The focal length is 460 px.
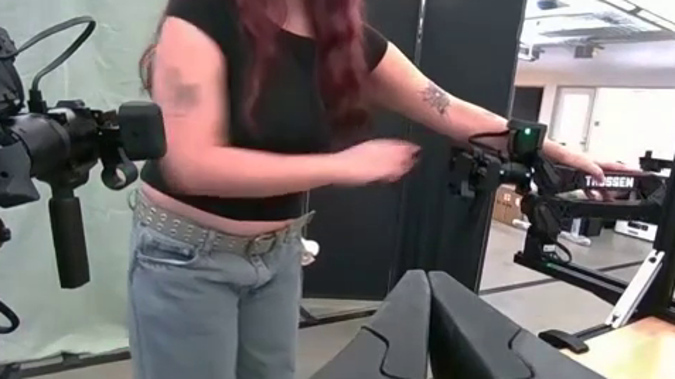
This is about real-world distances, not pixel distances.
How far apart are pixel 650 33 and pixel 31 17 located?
17.782ft

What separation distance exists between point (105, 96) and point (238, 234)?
1.616 meters

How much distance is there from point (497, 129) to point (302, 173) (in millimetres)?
380

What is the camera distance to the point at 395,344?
66 mm

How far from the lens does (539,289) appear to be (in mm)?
3102

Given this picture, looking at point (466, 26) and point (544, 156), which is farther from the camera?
point (466, 26)

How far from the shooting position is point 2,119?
0.441 meters

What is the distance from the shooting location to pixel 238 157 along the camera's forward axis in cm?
72.6

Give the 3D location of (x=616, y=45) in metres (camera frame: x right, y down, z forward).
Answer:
(3.070, -1.585, 4.795)

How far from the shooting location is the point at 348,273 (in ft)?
8.649

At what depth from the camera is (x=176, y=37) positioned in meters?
0.723

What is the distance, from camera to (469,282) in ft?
7.544

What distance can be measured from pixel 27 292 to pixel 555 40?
17.138 ft

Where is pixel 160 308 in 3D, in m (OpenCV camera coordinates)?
(-0.298, 0.204, 0.794)

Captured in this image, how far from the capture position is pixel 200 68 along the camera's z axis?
0.719 metres

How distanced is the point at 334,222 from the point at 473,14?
1.302m

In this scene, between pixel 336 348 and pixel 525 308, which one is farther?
pixel 525 308

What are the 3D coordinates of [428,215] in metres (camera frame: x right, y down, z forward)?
(0.506, 0.147, 2.491)

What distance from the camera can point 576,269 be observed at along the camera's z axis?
0.840 metres

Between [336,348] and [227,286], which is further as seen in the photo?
[336,348]

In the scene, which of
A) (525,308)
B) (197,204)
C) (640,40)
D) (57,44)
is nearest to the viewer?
(197,204)

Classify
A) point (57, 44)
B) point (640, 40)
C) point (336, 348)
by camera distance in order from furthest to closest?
point (640, 40)
point (336, 348)
point (57, 44)

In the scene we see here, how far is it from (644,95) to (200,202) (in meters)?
5.497
